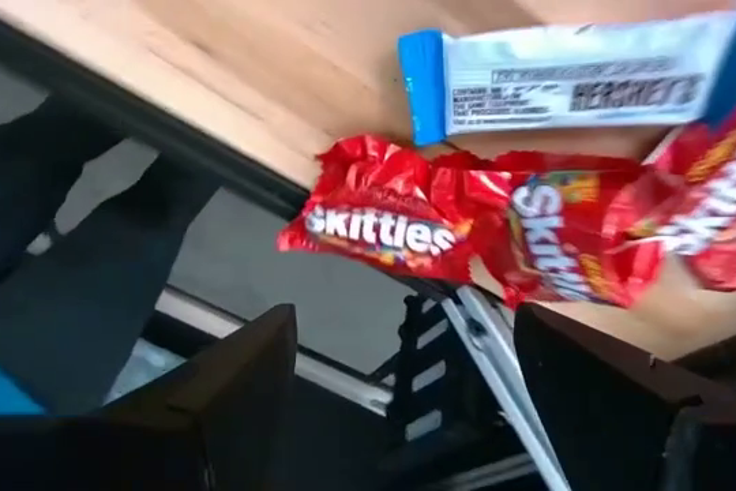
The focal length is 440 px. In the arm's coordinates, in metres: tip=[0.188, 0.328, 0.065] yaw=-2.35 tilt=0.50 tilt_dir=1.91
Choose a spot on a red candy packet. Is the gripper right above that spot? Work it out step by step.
Red candy packet: at (375, 218)
Going straight down, the gripper lands at: (439, 187)
Offset right in the picture ~ -0.021 m
Offset up in the picture ~ -0.015 m
Picture right, in the arm's axes = (cos(yaw), sin(yaw)) = (cos(-2.35), sin(-2.35)) = (-0.703, -0.711)
Picture up, in the arm's axes = (-sin(yaw), cos(yaw)) = (0.711, -0.703)
Move = offset right * picture right + offset up * picture up = -0.021 * (-0.703, -0.711) + (-0.015) * (0.711, -0.703) = (0.004, 0.025) m
New position = tip + move = (0.188, 0.328) + (0.004, 0.025) = (0.192, 0.353) m
Length of the move = sqrt(0.004**2 + 0.025**2) = 0.025 m
Lined up (within 0.02 m)? 0.025 >= 0.02, so no
